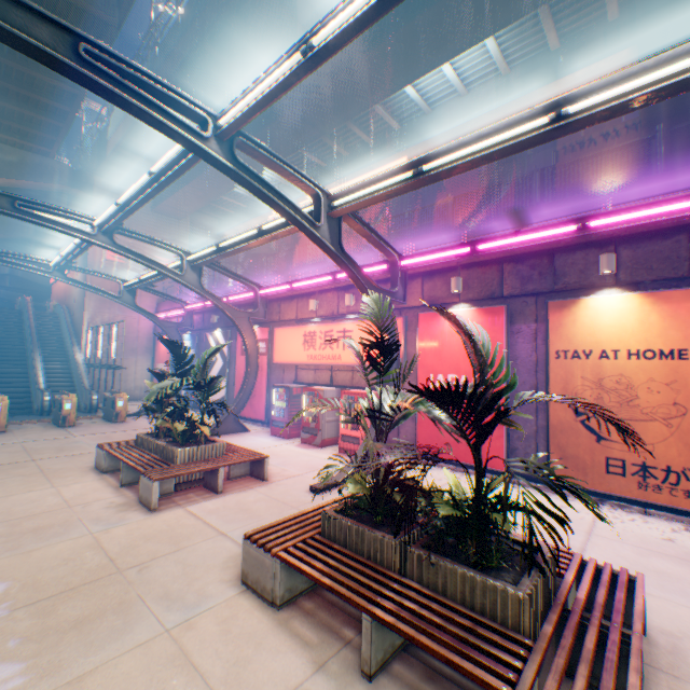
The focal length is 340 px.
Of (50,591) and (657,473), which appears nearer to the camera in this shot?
(50,591)

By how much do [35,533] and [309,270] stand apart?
11512 mm

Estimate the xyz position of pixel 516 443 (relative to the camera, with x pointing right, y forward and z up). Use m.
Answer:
(4.41, 8.85, -2.53)

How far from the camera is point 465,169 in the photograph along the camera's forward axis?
20.1 feet

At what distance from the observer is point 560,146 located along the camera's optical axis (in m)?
27.1

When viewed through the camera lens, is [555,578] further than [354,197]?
No

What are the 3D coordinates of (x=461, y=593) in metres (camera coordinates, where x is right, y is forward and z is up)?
(1.12, 3.31, -2.39)

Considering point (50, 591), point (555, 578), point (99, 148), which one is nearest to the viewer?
point (555, 578)

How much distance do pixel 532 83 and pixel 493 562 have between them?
17.2 m

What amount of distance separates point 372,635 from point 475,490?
64.6 inches

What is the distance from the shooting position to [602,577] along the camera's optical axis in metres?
3.75

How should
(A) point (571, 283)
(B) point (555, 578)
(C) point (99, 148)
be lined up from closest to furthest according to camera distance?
(B) point (555, 578)
(A) point (571, 283)
(C) point (99, 148)

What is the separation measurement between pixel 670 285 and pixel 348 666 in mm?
8821

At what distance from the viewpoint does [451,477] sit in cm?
442

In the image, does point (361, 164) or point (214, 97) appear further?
point (361, 164)

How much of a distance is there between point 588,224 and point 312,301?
9.16 metres

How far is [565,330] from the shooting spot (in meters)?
8.19

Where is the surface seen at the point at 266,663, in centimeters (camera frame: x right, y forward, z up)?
(-74, 326, -301)

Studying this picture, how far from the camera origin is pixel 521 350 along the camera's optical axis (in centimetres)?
894

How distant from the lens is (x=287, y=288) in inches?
549

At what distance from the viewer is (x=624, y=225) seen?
6832 mm

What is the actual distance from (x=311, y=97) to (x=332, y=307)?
8.83 meters

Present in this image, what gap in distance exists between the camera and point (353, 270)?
28.5 feet
